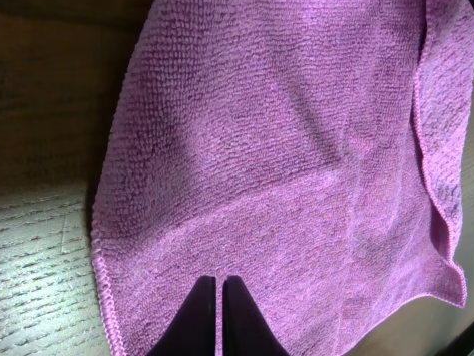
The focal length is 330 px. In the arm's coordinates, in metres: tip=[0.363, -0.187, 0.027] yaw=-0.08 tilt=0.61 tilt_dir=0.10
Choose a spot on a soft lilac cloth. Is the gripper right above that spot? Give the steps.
Soft lilac cloth: at (280, 182)
Spot straight below the gripper: (165, 242)
Error right in the image ≈ 0.055 m
Error up in the image ≈ 0.012 m
Image right, in the arm's axes = (cos(yaw), sin(yaw)) = (cos(-0.08), sin(-0.08)) = (0.997, -0.080)
Image up, in the arm's axes = (-sin(yaw), cos(yaw)) = (0.080, 0.997)
Move = error right × image right + error up × image up = 0.055 × (0.997, -0.080) + 0.012 × (0.080, 0.997) = (0.056, 0.008) m
Target = tip + move = (0.363, -0.187) + (0.056, 0.008) = (0.419, -0.179) m
Length of the move = √(0.056² + 0.008²) = 0.057 m
Lined up (within 0.02 m)? 0.057 ≥ 0.02, so no
